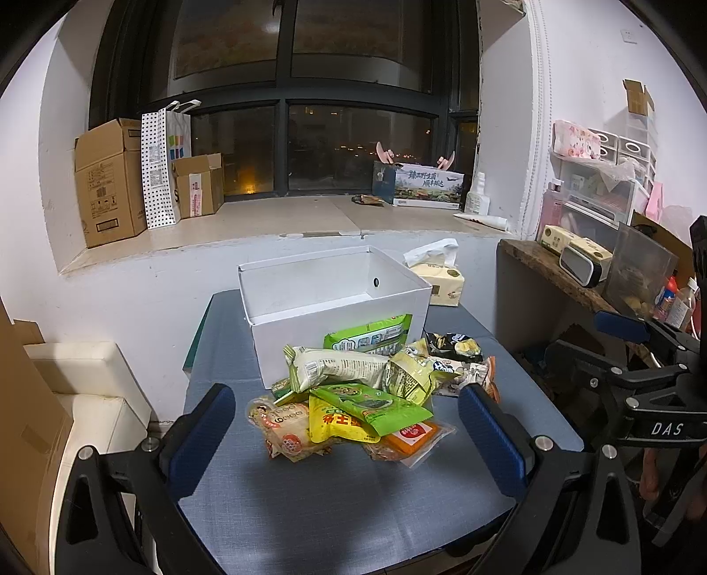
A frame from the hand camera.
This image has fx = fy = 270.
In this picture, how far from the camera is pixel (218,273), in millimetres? 604 millimetres
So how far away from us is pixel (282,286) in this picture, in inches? 21.0 inches
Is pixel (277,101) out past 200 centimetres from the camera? No
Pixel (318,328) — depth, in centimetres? 37.0 centimetres
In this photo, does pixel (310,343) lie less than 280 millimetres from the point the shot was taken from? No
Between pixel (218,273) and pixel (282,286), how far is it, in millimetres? 201 millimetres
